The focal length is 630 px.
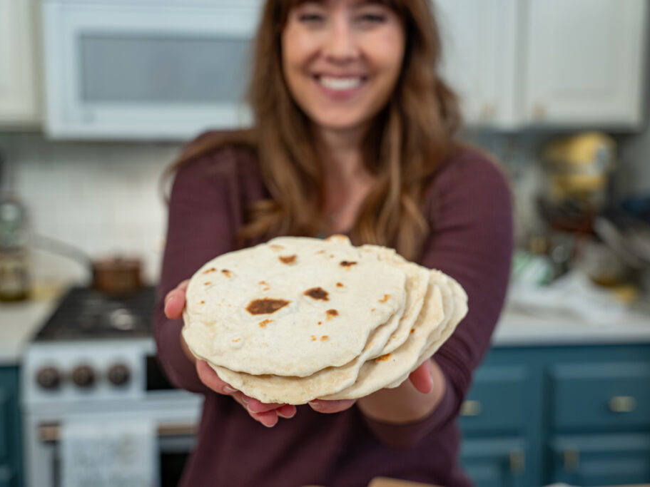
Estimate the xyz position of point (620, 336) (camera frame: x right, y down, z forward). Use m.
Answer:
(0.97, 0.30, 2.07)

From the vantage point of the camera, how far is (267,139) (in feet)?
4.06

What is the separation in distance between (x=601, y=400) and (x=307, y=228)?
1.44m

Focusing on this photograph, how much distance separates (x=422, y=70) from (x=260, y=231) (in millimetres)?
431

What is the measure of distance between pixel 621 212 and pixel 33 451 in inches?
86.2

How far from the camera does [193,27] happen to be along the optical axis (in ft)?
7.10

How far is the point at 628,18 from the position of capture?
7.66 feet

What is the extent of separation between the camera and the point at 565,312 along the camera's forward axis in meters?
2.16

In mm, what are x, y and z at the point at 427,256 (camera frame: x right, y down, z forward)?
(177, 22, 1100)

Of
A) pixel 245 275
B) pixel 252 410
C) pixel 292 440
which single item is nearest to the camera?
pixel 252 410

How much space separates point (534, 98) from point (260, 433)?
1762mm

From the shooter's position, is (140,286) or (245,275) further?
(140,286)

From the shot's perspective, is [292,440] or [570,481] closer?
[292,440]

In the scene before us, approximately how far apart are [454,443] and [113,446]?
113cm

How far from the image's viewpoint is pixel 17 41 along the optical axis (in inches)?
85.9

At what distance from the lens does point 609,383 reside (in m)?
2.09

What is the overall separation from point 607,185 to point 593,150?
371 millimetres

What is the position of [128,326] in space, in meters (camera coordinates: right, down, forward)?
(-0.64, 0.27, 2.05)

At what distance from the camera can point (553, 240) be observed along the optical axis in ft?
8.31

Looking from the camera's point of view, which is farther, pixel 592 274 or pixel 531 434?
pixel 592 274

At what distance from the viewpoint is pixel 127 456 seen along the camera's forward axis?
73.6 inches

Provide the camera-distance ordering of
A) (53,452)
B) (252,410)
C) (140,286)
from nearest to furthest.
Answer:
(252,410)
(53,452)
(140,286)

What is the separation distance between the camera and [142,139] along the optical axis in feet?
7.54
